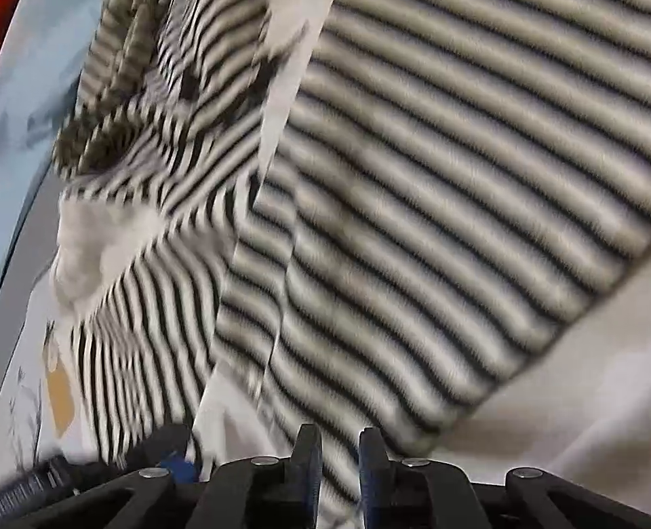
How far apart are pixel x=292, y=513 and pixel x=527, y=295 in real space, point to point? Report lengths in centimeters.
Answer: 11.1 cm
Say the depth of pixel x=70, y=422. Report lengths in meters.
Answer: 0.456 m
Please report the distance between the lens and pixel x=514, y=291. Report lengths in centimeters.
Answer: 16.3 cm
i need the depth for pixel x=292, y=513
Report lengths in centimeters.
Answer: 8.5 cm
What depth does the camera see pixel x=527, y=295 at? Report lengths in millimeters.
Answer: 160 mm
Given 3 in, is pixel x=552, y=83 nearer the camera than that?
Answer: no
